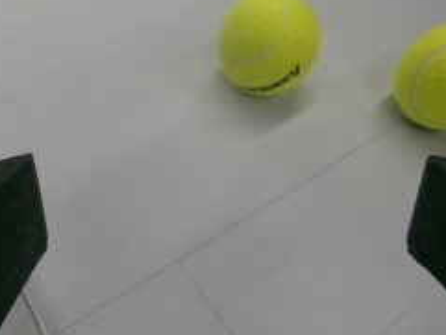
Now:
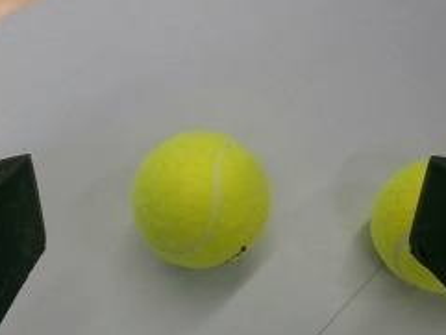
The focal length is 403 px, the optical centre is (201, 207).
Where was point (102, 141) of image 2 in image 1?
[190, 26]
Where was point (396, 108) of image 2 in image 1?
[421, 32]
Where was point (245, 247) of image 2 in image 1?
[299, 67]
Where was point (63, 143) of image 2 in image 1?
[161, 24]
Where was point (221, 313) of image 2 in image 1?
[273, 132]
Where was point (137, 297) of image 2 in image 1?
[211, 115]
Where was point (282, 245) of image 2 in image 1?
[323, 100]
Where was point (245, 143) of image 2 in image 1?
hidden
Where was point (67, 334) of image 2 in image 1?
[157, 128]
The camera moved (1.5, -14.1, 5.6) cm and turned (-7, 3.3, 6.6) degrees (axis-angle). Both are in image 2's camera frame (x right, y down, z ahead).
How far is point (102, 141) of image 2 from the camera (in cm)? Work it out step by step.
Same point in image 1: (190, 26)
Lens distortion: small
Corrected for the turn = (190, 26) rotated by (7, -3.3, -6.6) degrees = (140, -34)
Shift in y = -34 - 141 = -175 px
Pixels from centre = -34 - 207 = -241 px
Depth = (focal length * move down - pixels from centre * move ahead) / shift = (403 * (-14.1) - (-241) * 5.6) / (-175) = (-5682.3 - (-1349.6)) / (-175) = -4332.7 / (-175) = 24.8 cm
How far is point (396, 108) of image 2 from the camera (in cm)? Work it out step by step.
Same point in image 1: (421, 32)
Lens distortion: small
Corrected for the turn = (421, 32) rotated by (7, -3.3, -6.6) degrees = (380, -48)
Shift in y = -48 - 108 = -156 px
Pixels from centre = -48 - 207 = -255 px
Depth = (focal length * move down - pixels from centre * move ahead) / shift = (403 * (-14.1) - (-255) * 5.6) / (-156) = (-5682.3 - (-1428)) / (-156) = -4254.3 / (-156) = 27.3 cm
